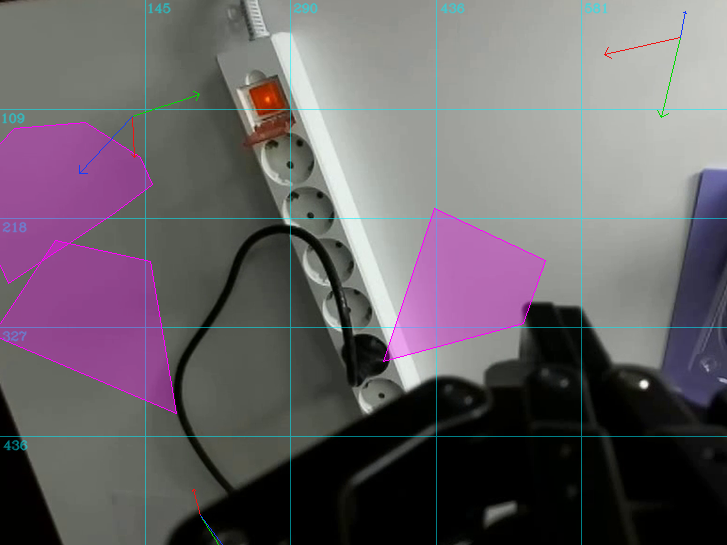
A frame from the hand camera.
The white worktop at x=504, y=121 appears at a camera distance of 0.516 meters.
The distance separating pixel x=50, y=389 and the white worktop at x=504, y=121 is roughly 0.508 meters.
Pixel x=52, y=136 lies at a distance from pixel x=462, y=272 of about 0.359 meters.
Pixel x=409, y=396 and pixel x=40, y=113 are 0.570 meters apart.
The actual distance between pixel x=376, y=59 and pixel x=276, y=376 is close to 0.297 meters.
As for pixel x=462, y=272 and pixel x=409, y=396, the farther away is pixel x=462, y=272.
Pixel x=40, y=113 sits 0.598 meters from the camera.
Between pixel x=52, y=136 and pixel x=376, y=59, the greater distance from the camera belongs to pixel x=52, y=136.
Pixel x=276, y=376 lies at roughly 0.643 meters from the camera.
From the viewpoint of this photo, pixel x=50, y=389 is 0.709 meters away.
